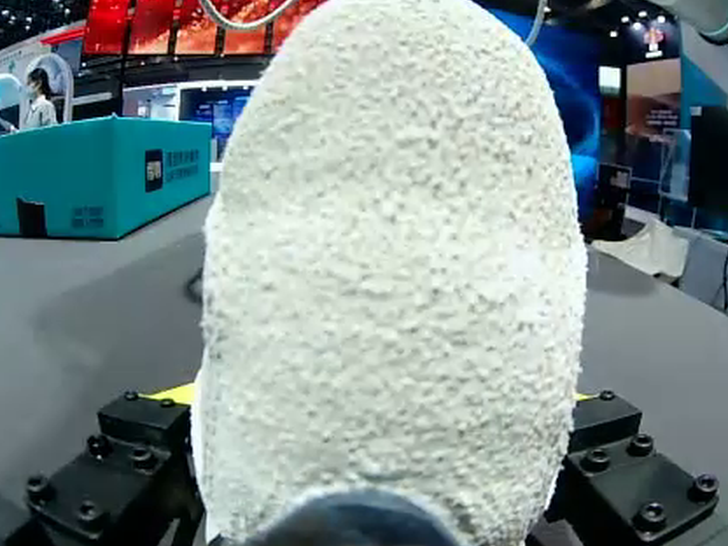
<question>At what distance from the camera does the point at [84, 385] appear?</question>
<answer>approximately 0.5ft</answer>
<question>Does the point at [118, 104] lie farther from the camera than the point at [359, 529]? True or false?</question>
<answer>true</answer>
<question>Please tell me whether the point at [146, 100] or the point at [650, 112] is farther from the camera.</question>
<answer>the point at [146, 100]</answer>
<question>At what distance from the camera does the point at [634, 153] appear?</question>
<answer>approximately 12.6ft</answer>
